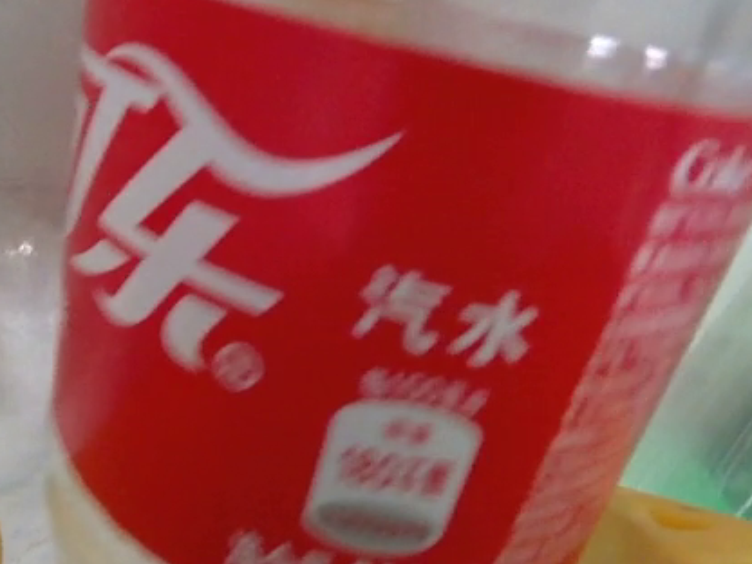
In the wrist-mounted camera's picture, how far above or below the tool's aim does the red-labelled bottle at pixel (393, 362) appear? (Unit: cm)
4.3 centimeters up.
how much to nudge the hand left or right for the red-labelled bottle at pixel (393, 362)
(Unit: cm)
Close to 0.8 centimeters to the right.
